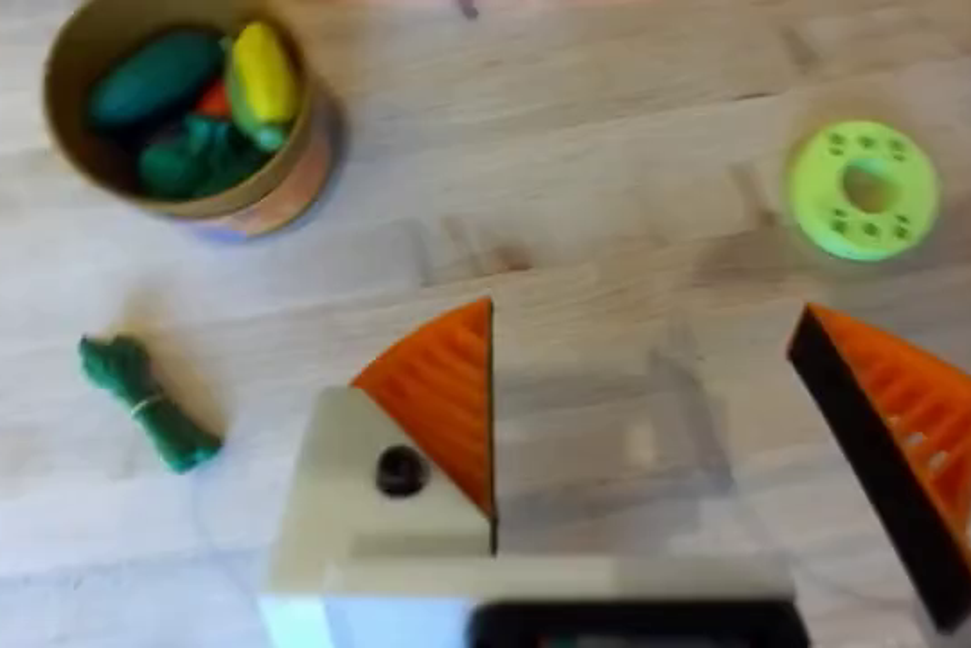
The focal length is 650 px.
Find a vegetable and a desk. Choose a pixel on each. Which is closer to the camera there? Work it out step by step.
Vegetable: at (144, 400), depth ≈ 40.8 cm
Desk: at (599, 215), depth ≈ 45.1 cm
Depths: 40.8 < 45.1
Closer: vegetable
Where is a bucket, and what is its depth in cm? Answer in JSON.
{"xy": [186, 108], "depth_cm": 40.6}
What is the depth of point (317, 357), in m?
0.425
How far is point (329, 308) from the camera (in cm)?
43.4
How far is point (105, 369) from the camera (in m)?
0.408
